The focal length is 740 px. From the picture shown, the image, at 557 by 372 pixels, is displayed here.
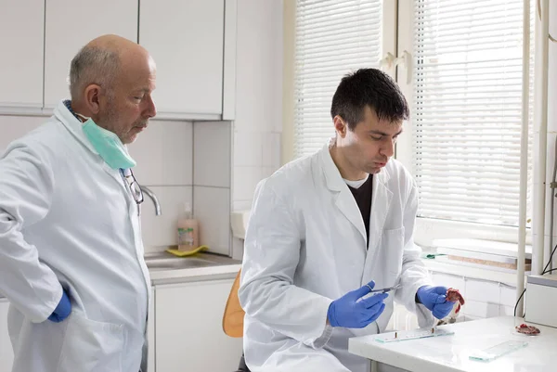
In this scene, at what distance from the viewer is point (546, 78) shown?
2.33 meters

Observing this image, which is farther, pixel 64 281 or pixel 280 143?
pixel 280 143

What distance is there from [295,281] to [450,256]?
745 mm

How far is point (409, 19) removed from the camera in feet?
10.1

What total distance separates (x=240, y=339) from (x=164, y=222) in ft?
2.37

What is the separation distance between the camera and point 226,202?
3562 millimetres

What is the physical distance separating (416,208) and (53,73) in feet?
5.23

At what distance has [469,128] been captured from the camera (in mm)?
2820

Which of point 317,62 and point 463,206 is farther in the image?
point 317,62

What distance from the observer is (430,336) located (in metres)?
1.97

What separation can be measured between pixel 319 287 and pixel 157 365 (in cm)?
126

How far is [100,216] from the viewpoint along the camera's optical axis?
1.84 m

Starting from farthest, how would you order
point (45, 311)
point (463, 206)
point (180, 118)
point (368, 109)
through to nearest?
point (180, 118), point (463, 206), point (368, 109), point (45, 311)

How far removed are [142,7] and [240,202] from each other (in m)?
1.01

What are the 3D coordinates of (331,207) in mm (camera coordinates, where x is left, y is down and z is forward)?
(-154, 62, 2143)

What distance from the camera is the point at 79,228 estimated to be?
1.81m

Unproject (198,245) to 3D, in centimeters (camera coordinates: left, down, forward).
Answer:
(40, 30, 374)

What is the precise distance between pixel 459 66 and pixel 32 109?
5.60ft

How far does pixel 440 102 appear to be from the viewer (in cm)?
295

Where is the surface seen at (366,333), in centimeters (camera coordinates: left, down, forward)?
(-25, 43, 216)

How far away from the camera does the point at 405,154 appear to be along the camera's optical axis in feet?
10.1

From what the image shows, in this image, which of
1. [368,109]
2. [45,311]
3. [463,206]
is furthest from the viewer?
[463,206]

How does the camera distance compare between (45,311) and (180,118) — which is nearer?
(45,311)
